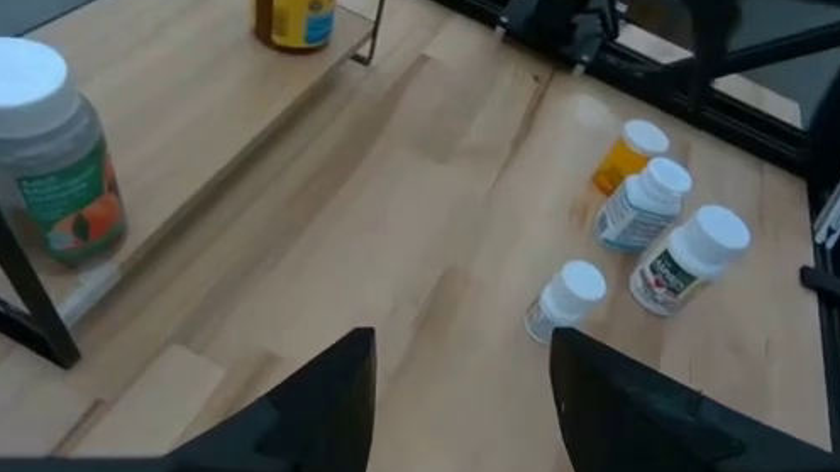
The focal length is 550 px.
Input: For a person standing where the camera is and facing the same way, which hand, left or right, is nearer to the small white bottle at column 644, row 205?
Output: Right
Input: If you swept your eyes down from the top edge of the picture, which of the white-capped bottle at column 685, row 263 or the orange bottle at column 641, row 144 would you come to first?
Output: The orange bottle
